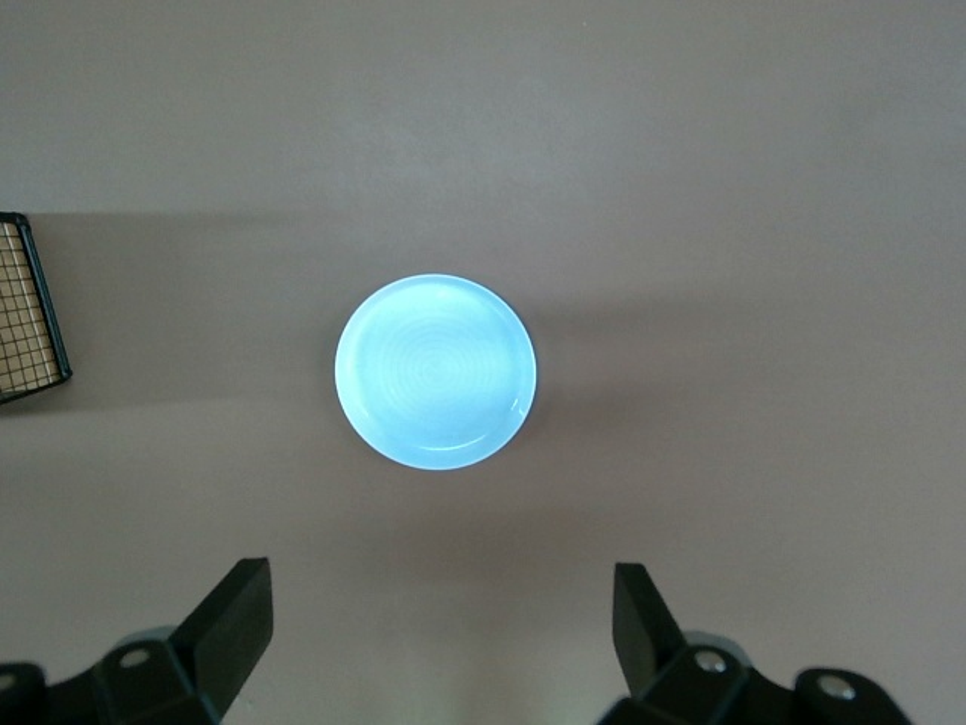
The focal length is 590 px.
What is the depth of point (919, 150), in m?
0.509
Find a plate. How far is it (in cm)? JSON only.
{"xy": [433, 355], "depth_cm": 55.5}
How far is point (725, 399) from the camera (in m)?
0.563
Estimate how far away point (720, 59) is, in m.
0.494
